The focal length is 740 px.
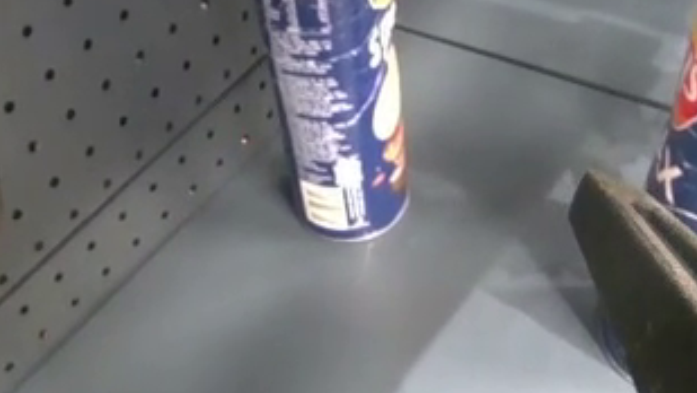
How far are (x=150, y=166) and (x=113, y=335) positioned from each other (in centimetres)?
9.8

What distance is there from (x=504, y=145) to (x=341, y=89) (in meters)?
0.14

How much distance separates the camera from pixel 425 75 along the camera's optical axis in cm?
51.0

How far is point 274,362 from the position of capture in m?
0.38

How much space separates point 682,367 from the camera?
0.10 m

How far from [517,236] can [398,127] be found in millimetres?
89

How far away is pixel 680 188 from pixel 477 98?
0.22m

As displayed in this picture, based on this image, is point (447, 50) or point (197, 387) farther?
point (447, 50)

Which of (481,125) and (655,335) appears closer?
(655,335)

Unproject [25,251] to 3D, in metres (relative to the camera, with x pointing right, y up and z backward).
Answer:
(-0.164, -0.028, -0.353)

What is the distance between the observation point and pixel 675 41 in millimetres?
512

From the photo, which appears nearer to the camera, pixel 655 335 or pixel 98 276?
pixel 655 335

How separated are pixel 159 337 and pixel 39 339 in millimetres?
66

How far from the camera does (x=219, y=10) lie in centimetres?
40.2

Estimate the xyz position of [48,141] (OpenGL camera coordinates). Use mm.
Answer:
(-146, 27, -342)

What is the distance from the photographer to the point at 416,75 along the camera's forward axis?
0.51 metres

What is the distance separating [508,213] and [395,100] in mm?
95

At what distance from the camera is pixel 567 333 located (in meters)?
0.38

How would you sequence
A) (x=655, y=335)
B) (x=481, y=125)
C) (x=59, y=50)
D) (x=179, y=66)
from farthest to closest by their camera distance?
(x=481, y=125), (x=179, y=66), (x=59, y=50), (x=655, y=335)

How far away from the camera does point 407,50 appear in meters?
0.53

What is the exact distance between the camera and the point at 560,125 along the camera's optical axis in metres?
0.47

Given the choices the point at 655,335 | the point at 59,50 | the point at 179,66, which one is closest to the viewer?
the point at 655,335

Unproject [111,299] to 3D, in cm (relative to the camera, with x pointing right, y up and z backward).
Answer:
(-13.8, -6.0, -41.2)
